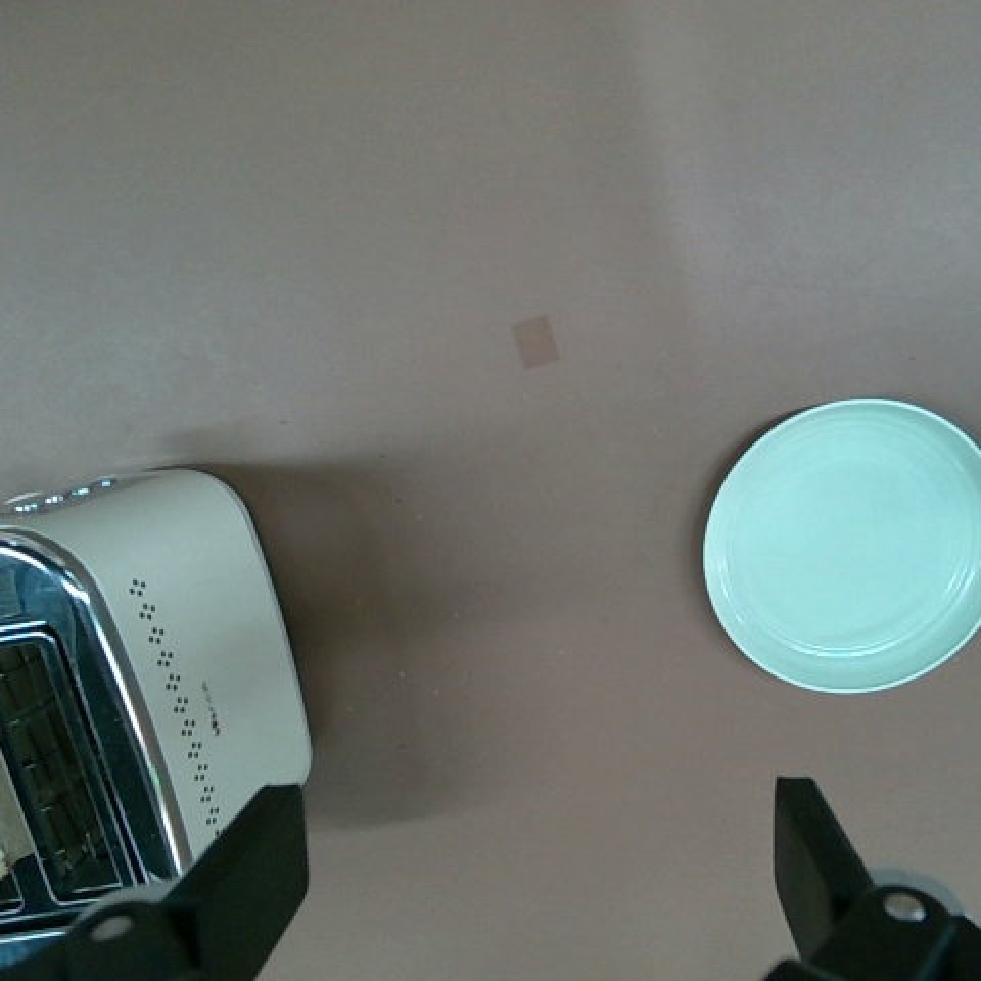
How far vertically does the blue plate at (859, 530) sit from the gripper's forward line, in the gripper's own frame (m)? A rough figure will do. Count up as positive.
0.01
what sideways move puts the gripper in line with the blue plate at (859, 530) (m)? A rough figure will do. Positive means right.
0.19
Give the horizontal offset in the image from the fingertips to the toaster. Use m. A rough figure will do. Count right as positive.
-0.22
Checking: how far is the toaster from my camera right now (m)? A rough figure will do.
0.37
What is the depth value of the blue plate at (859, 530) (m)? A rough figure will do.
0.53
